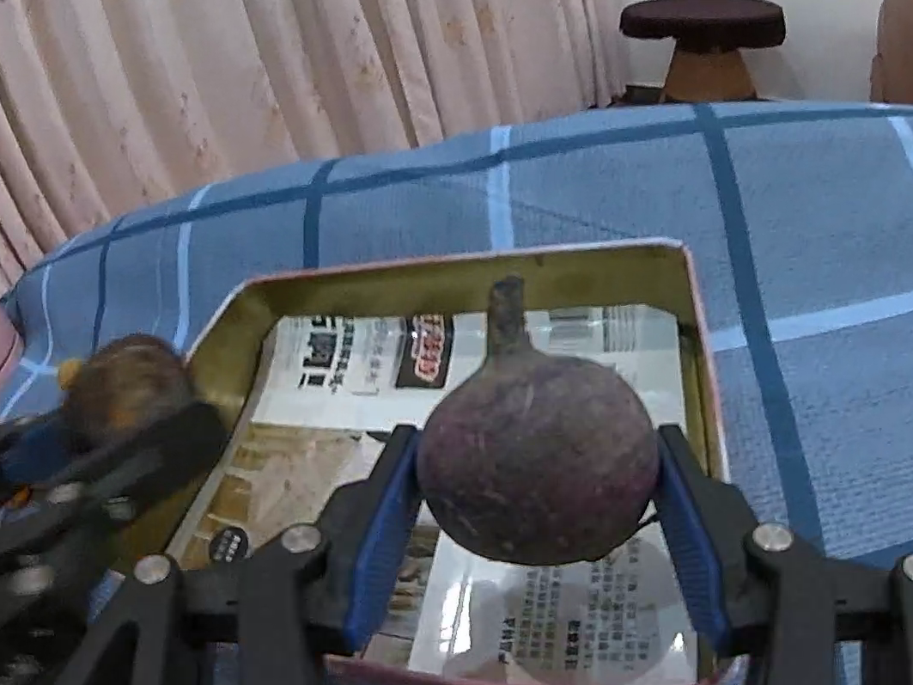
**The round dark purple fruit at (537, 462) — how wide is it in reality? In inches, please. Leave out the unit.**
1.7

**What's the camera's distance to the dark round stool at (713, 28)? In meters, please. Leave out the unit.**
1.532

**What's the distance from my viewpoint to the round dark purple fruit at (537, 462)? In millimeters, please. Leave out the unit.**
88

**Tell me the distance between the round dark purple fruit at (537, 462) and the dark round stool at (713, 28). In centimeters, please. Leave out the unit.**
183.8

